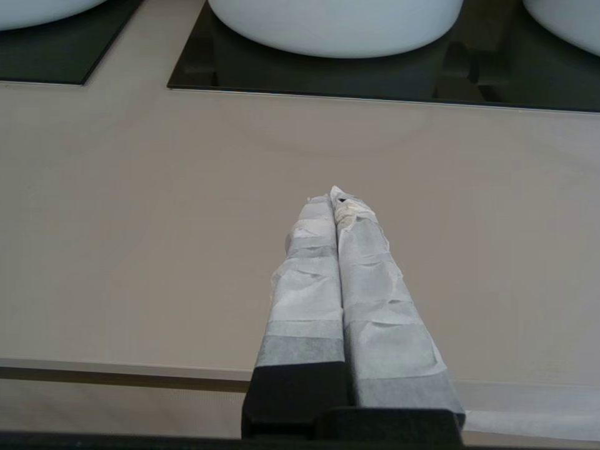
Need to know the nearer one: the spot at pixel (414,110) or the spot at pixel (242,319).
spot at pixel (242,319)
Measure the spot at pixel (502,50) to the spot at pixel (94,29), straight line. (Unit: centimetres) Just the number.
45.6
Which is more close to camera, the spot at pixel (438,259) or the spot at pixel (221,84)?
spot at pixel (438,259)
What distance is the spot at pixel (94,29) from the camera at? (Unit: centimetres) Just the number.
45.5
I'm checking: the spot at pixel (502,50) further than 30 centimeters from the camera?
Yes
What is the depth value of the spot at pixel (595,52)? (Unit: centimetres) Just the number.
42.4
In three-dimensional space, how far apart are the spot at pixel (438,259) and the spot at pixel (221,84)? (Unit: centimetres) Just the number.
26.3
